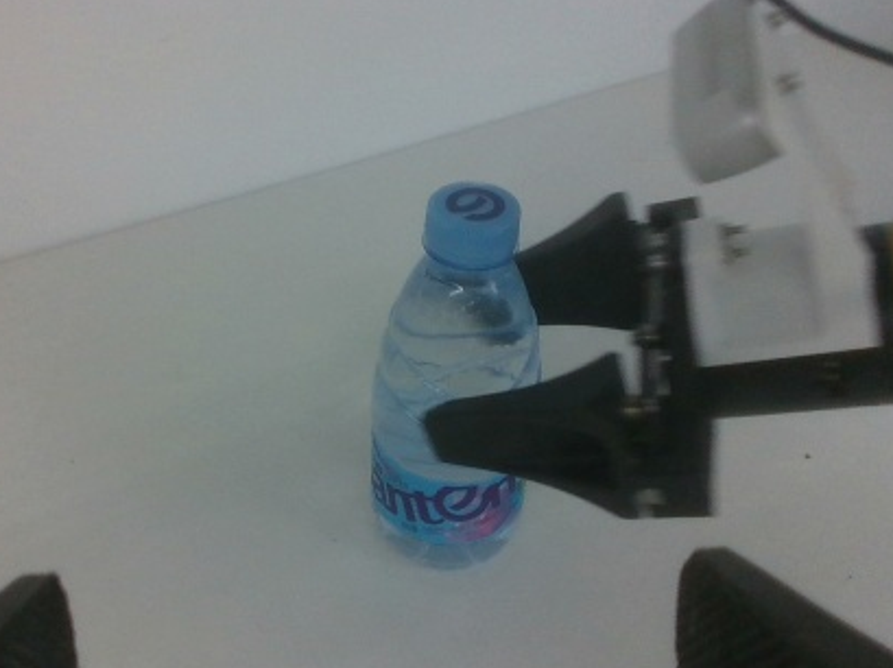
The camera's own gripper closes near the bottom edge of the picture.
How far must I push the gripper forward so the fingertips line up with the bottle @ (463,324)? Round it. Something like 9 in.
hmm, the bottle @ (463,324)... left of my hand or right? Easy: right.
